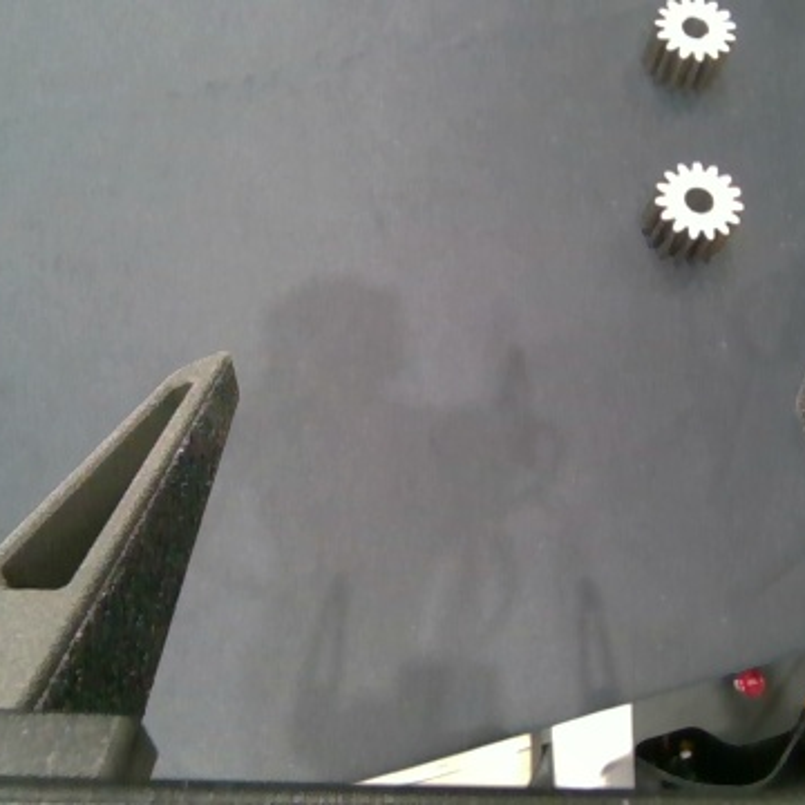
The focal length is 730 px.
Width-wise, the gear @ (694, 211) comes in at 1.6 inches.
